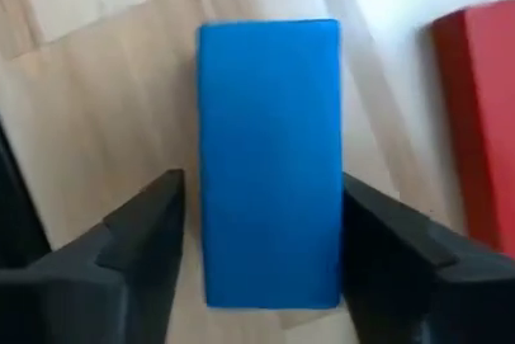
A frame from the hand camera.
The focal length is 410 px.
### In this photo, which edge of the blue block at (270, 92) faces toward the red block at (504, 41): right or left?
right

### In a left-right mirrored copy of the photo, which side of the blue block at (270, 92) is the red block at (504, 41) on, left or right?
left

